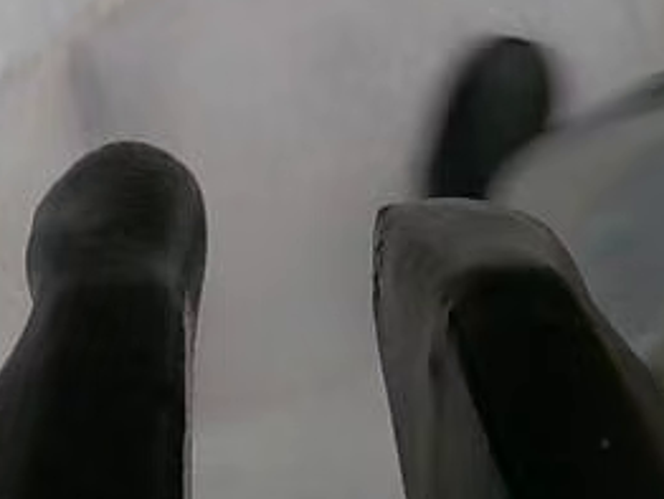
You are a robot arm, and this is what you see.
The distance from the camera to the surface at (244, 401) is 0.65 meters.
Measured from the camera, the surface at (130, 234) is 0.08 meters away.
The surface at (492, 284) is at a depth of 0.07 meters.
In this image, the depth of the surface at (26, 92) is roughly 0.59 meters.
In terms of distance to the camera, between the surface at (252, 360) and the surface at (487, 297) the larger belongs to the surface at (252, 360).
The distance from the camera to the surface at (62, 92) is 0.60 meters.
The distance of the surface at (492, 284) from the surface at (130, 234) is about 0.03 meters.
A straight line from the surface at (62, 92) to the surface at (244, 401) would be 0.22 meters long.
